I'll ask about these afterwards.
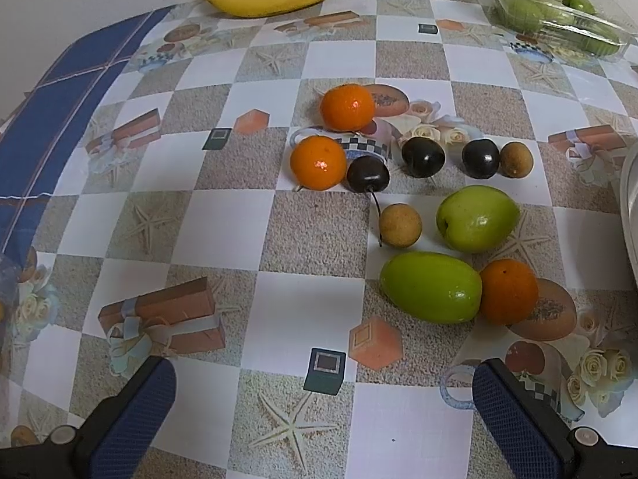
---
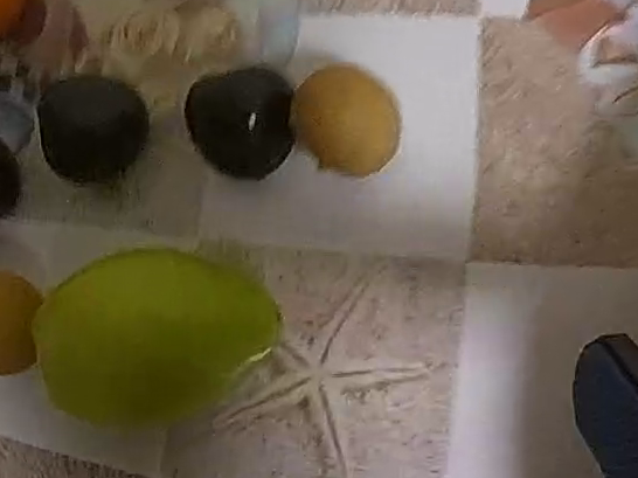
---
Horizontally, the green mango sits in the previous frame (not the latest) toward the right.
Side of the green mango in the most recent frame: left.
